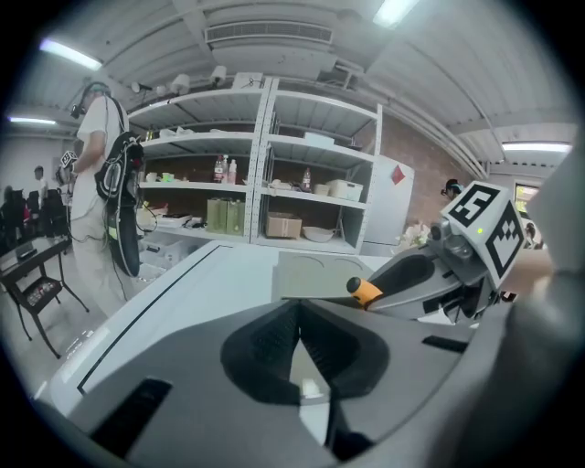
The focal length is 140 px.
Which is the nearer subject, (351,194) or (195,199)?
(351,194)

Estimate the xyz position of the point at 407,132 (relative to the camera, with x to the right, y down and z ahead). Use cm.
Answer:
(179.2, -160.3, 153.4)

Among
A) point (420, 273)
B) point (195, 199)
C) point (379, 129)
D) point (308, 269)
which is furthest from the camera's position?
point (195, 199)

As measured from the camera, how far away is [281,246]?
1159 millimetres

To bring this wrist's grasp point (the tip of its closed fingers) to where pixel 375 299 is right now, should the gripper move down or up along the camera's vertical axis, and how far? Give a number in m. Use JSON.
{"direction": "down", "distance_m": 0.019}

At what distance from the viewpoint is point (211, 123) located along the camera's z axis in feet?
4.271

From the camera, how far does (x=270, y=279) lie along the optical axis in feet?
1.062

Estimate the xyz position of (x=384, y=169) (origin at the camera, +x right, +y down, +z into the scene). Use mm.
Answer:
(843, -601, 1097)

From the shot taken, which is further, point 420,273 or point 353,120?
point 353,120

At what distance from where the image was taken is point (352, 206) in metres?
1.113

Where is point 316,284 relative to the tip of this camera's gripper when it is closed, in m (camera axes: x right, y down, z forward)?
(0.033, 0.041, 0.133)

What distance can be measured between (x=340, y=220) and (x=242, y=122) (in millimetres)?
1726

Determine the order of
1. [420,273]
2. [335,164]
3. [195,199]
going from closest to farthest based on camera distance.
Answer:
1. [420,273]
2. [335,164]
3. [195,199]

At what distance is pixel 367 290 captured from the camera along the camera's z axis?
0.138 m

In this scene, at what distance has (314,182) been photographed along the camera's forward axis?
1.654 m

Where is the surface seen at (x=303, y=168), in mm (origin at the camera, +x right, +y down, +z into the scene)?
(113, -795, 1597)

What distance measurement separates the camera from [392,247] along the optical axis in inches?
52.12

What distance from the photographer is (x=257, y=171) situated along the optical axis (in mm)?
1001

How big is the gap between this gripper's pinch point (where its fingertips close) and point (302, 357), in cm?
11.4

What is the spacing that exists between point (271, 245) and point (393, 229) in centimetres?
124.9

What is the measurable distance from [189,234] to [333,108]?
1.707 metres

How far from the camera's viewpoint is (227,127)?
1363 millimetres

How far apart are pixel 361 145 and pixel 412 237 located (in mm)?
1873

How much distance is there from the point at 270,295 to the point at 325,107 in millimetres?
1464

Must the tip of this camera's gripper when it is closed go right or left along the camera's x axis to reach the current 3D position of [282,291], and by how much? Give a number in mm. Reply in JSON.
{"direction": "left", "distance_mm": 27}

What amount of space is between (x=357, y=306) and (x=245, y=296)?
218 mm

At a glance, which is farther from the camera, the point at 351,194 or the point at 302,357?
the point at 351,194
